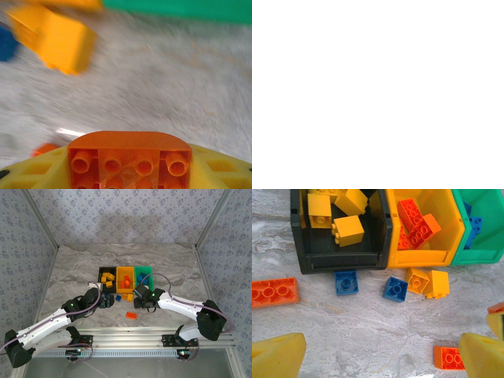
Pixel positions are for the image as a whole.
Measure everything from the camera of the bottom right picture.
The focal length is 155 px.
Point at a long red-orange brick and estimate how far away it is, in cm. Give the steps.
Pixel: (274, 292)
Opposite edges: (273, 279), (276, 305)
Apparent size = √((276 − 273)² + (305 − 279)²) = 26 px
True size ≈ 3.3 cm
Depth = focal length × true size ÷ apparent size = 155 × 3.3 ÷ 26 = 19.7 cm
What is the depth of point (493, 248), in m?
0.307
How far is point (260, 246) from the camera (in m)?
0.225
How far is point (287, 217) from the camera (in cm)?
24.7
